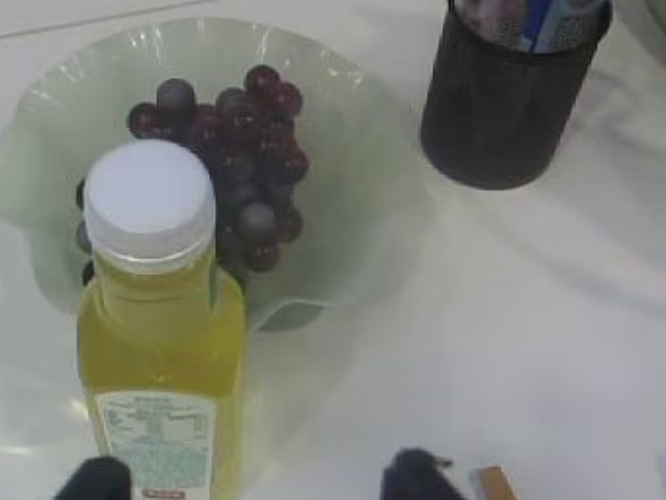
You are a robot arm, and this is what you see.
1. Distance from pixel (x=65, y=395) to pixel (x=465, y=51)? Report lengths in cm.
about 26.9cm
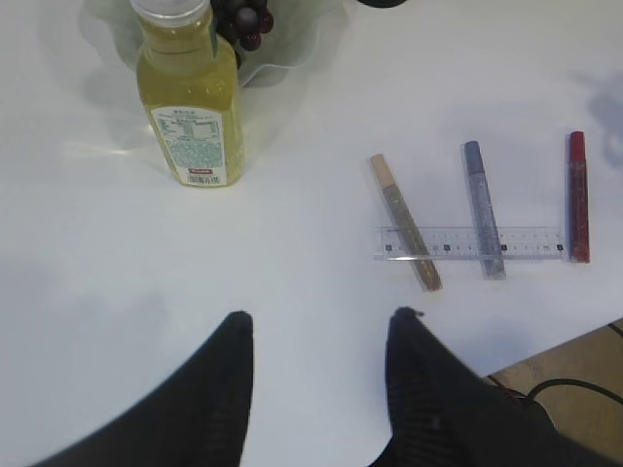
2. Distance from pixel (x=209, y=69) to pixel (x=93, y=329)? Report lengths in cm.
about 21.7cm
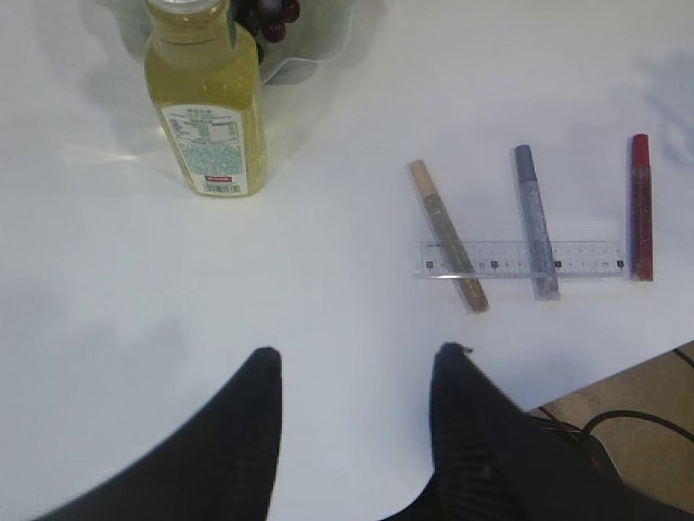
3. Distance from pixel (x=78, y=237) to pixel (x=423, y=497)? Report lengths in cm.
about 30.4cm
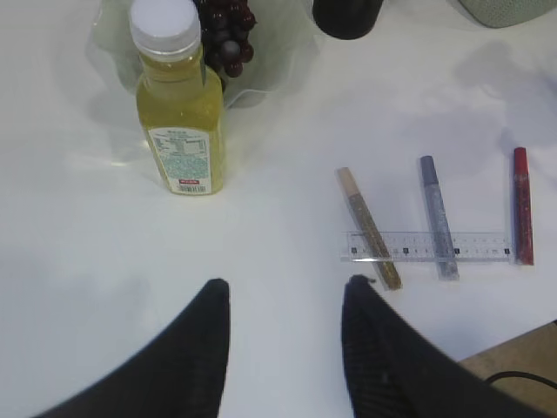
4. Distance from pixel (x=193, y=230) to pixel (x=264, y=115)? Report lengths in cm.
about 14.9cm
